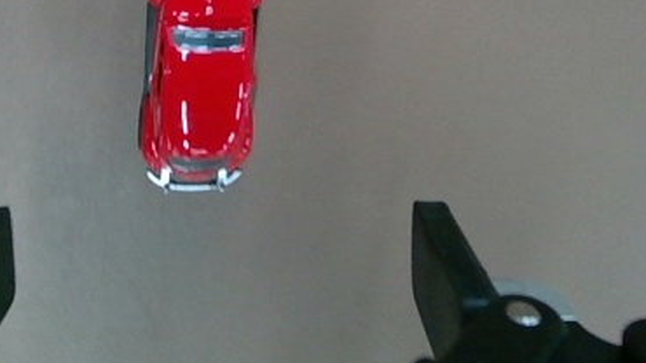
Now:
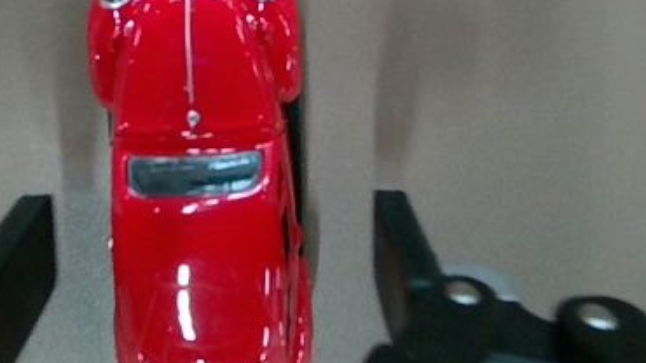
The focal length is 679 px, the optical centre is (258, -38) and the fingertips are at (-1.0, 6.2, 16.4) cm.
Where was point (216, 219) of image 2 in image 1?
[217, 63]
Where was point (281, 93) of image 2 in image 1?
[253, 2]
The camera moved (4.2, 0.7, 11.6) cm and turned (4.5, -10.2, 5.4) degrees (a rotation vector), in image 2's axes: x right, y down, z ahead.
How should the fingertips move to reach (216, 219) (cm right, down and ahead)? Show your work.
In image 1: (217, 63)
Lens distortion: small
Without the rotation = (217, 63) rotated by (-4.5, 10.2, -5.4) degrees = (351, 117)
Shift in x = 351 - 216 = 135 px
Pixels from centre = 351 - 258 = 93 px
Depth = (focal length * move right - pixels from centre * move ahead) / shift = (679 * 4.2 - 93 * 11.6) / 135 = (2851.8 - 1078.8) / 135 = 1773 / 135 = 13.1 cm
Right of the camera = (x - centre x) * depth / focal length = (216 - 258) * 13.1 / 679 = -0.8 cm
Down from the camera = (y - centre y) * depth / focal length = (219 - (-38)) * 13.1 / 679 = 5.0 cm
From the fingertips = (right, down, depth) - fingertips = (-0.8, 5.0, 13.1) - (-1.0, 6.2, 16.4) = (0.2, -1.2, -3.3) cm
Between the fingers? maybe
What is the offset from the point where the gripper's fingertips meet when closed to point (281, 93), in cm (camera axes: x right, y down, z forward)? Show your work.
In image 1: (253, 2)
Lens distortion: small
Without the rotation = (253, 2) rotated by (-4.5, 10.2, -5.4) degrees = (382, 51)
Shift in x = 382 - 281 = 101 px
Pixels from centre = 382 - 258 = 124 px
Depth = (focal length * move right - pixels from centre * move ahead) / shift = (679 * 4.2 - 124 * 11.6) / 101 = (2851.8 - 1438.4) / 101 = 1413.4 / 101 = 14.0 cm
Right of the camera = (x - centre x) * depth / focal length = (281 - 258) * 14.0 / 679 = 0.5 cm
Down from the camera = (y - centre y) * depth / focal length = (93 - (-38)) * 14.0 / 679 = 2.7 cm
From the fingertips = (right, down, depth) - fingertips = (0.5, 2.7, 14.0) - (-1.0, 6.2, 16.4) = (1.5, -3.5, -2.4) cm
Between the fingers? no
